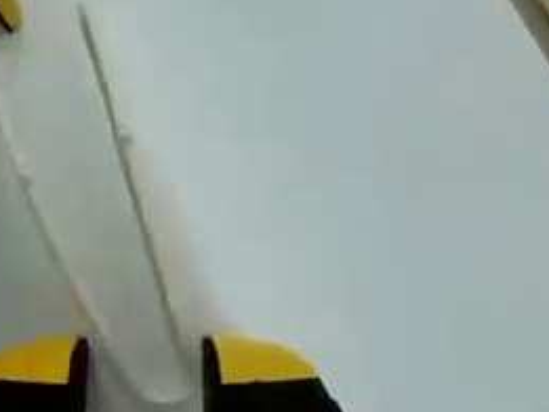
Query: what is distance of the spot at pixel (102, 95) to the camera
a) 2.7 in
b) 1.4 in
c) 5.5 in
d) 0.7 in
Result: c
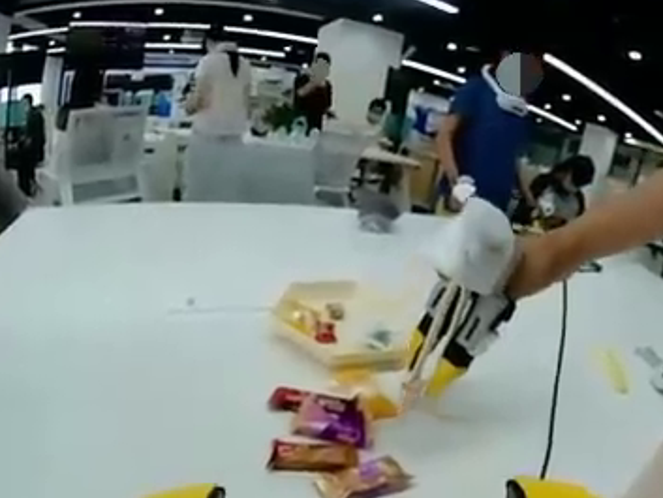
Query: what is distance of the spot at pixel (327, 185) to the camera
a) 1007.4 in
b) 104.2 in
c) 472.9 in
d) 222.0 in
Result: b
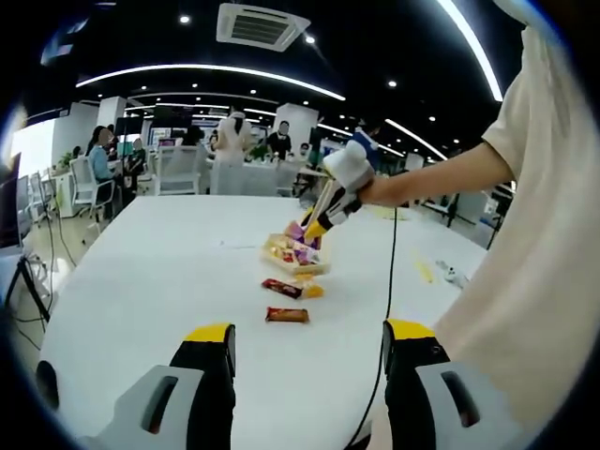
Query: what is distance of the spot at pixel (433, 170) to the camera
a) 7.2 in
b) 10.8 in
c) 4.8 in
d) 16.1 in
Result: b
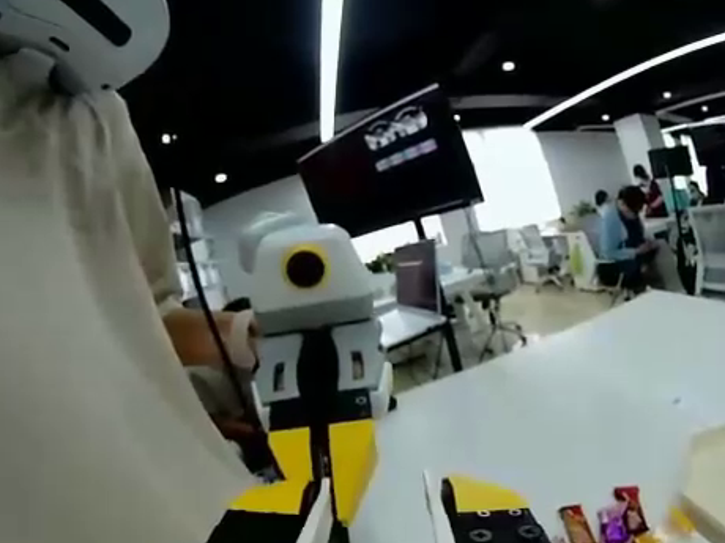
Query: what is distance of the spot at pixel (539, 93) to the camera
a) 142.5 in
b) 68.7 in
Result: a
